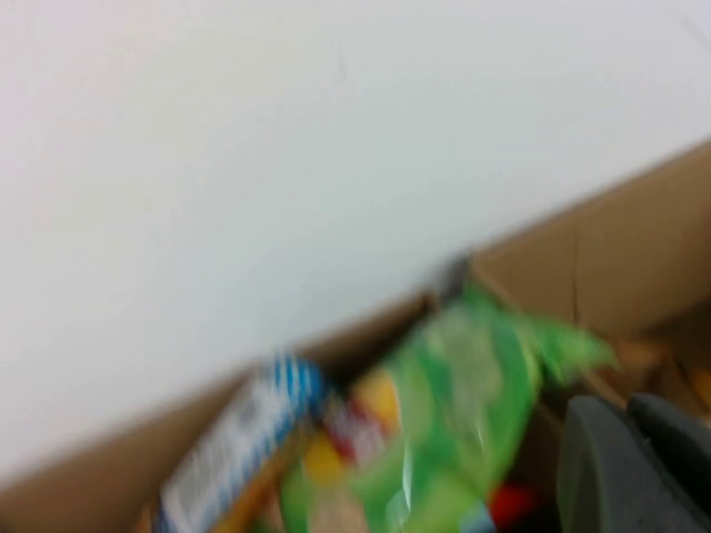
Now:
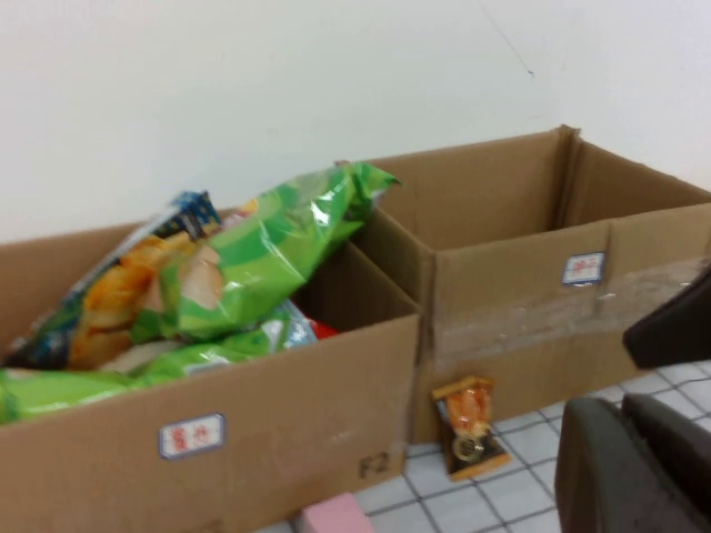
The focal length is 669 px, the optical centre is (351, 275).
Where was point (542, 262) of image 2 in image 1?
out of view
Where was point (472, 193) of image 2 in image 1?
[649, 233]
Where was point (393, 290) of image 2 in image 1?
hidden
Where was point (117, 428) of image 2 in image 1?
out of view
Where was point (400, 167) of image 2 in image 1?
[556, 235]
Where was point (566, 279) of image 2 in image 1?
out of view
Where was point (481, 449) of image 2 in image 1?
out of view
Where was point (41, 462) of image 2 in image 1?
out of view
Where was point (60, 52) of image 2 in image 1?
[90, 223]
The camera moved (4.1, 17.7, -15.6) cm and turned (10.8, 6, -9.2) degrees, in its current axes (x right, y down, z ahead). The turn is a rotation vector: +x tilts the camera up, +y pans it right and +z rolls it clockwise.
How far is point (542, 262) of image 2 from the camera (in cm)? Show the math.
Same point in image 1: out of view, so can't triangulate
Estimated depth: about 49.3 cm
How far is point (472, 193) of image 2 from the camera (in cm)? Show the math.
Same point in image 1: (649, 233)
Lens distortion: small
Corrected for the turn = (649, 233) rotated by (-10.8, -6, 9.2) degrees = (564, 400)
Parallax in y = 400 - 193 = 207 px
Pixels from centre = 400 - 275 = 125 px
Depth = (focal length * move down - pixels from centre * move ahead) / parallax = (669 * 17.7 - 125 * (-15.6)) / 207 = (11841.3 - (-1950)) / 207 = 13791.3 / 207 = 66.6 cm
